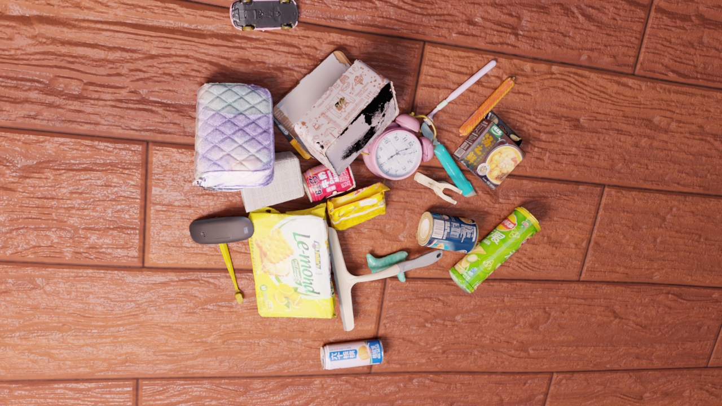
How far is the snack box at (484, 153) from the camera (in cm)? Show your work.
Edge pixels: (509, 127), (471, 172)
True size across the line of sight ≈ 12.3 cm
Apparent size = √((509 − 471)² + (172 − 127)²) = 59 px
Focal length ≈ 520 px
Distance from the camera = focal length × true size ÷ apparent size = 520 × 12.3 ÷ 59 = 108.4 cm
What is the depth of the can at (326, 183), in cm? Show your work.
Edge pixels: (304, 188), (352, 172)
True size across the line of sight ≈ 9.9 cm
Apparent size = √((352 − 304)² + (188 − 172)²) = 51 px
Distance from the camera = focal length × true size ÷ apparent size = 520 × 9.9 ÷ 51 = 100.9 cm
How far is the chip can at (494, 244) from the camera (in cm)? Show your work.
Edge pixels: (456, 284), (532, 214)
True size across the line of sight ≈ 22.9 cm
Apparent size = √((532 − 456)² + (284 − 214)²) = 103 px
Distance from the camera = focal length × true size ÷ apparent size = 520 × 22.9 ÷ 103 = 115.6 cm
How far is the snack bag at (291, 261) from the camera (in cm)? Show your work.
Edge pixels: (291, 211), (291, 317)
True size across the line of sight ≈ 21.0 cm
Apparent size = 317 − 211 = 106 px
Distance from the camera = focal length × true size ÷ apparent size = 520 × 21.0 ÷ 106 = 103.0 cm
